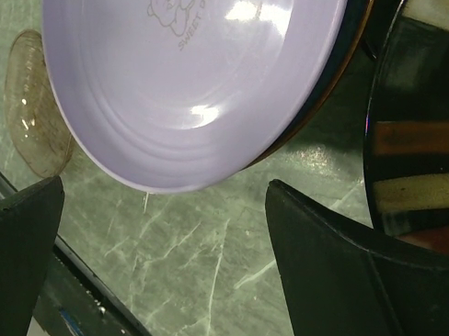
I need to know whether the lavender plate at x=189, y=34 is less than 4 centimetres from the hand's fingertips. (yes/no)
=> No
